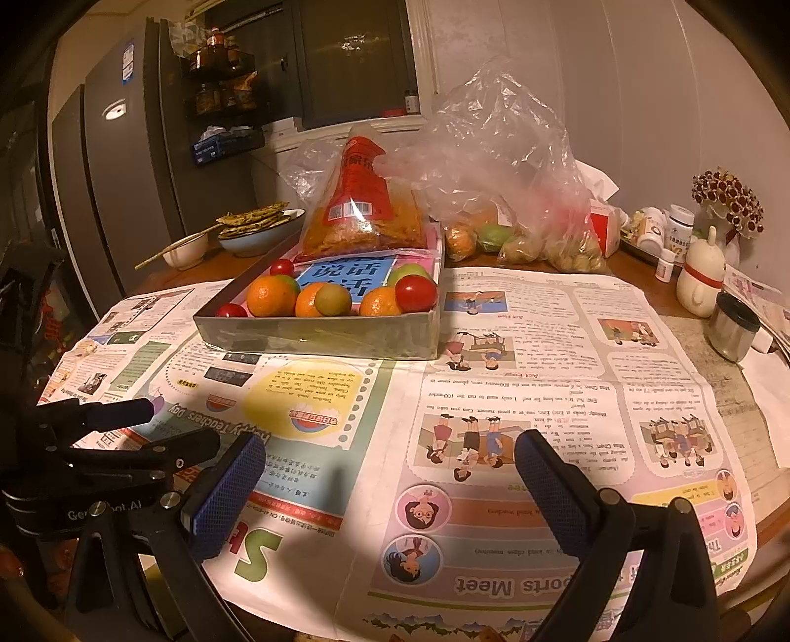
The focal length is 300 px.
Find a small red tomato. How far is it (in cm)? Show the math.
Location: (415, 293)
Opposite edges: (395, 293), (437, 293)
Size in the image = 437 - 395 = 42 px
Real size ~ 2.8 cm
Depth = focal length * real size / size in the image = 300 * 2.8 / 42 = 20.0 cm
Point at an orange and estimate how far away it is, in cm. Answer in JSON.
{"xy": [270, 295], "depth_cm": 21.9}
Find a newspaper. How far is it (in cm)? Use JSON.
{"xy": [410, 525], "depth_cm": 12.9}
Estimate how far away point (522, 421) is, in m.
0.172
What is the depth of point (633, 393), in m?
0.167
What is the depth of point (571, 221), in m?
0.288
